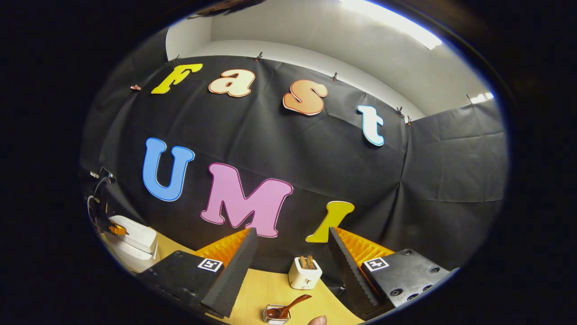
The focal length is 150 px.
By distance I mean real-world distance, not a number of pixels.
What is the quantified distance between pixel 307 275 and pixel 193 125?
899 mm

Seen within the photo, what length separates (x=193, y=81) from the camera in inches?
19.87

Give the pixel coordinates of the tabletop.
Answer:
(266, 286)

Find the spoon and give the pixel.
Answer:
(284, 310)

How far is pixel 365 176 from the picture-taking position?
0.663 m

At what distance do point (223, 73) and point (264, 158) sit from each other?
1.928 feet

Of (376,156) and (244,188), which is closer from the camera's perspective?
(244,188)

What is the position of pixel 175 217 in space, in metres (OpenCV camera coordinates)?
(-0.560, 0.281, 0.502)

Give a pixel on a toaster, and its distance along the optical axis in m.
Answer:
(304, 272), 0.483 m

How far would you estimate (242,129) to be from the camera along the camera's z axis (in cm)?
56.3

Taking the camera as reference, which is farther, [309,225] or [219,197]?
[309,225]

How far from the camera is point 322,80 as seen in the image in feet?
2.327

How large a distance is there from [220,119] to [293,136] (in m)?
0.331

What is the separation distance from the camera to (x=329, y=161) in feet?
2.063

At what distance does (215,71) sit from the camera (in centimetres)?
54.5

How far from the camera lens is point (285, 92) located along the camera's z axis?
637mm

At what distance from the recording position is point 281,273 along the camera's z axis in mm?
630

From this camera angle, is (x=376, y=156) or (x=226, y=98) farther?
(x=376, y=156)

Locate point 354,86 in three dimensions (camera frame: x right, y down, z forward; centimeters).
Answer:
(43.0, -60.8, 76.6)

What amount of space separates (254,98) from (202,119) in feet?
0.852
